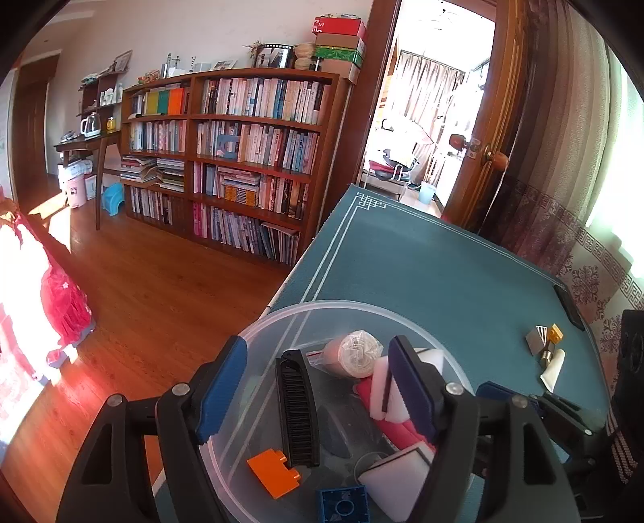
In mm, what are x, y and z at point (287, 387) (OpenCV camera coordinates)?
(-23, 88, 178)

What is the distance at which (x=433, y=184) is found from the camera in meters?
3.49

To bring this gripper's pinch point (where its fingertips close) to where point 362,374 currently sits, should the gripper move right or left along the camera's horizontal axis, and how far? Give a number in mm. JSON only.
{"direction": "right", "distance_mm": 36}

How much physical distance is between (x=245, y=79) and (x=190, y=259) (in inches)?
42.32

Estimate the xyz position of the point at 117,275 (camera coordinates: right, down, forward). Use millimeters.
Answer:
(-1171, 3, 1101)

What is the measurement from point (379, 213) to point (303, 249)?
85.6cm

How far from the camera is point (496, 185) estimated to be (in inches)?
32.74

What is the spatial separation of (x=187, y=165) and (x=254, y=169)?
0.47 meters

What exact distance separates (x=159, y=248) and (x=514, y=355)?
1745 mm

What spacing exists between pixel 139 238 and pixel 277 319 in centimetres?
173.9

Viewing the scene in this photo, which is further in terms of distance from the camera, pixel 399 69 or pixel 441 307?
pixel 399 69

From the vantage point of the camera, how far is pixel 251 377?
0.19 metres

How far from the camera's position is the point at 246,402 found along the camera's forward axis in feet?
0.58

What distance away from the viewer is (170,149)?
1.22 meters

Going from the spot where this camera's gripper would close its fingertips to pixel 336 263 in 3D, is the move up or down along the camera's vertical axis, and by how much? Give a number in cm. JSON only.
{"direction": "up", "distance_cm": 5.0}

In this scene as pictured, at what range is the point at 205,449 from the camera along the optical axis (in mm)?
116

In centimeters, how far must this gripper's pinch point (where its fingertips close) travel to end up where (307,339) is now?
10.2

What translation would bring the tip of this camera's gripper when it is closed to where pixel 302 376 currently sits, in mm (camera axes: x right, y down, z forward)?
(-11, 47, 58)

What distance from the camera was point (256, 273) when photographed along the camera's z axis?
1385 mm

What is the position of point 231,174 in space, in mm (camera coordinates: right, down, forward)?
(-475, -557, 1232)

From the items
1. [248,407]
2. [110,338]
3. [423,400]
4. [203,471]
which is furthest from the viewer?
[110,338]

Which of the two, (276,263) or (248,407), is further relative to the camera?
(276,263)

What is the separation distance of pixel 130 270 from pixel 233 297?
696 mm

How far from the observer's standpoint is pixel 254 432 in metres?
0.16

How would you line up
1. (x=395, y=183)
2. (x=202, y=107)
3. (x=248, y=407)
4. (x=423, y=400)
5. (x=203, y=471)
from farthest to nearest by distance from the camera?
(x=395, y=183) → (x=202, y=107) → (x=248, y=407) → (x=423, y=400) → (x=203, y=471)

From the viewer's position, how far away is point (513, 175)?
0.73 m

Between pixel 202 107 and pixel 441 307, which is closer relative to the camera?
pixel 441 307
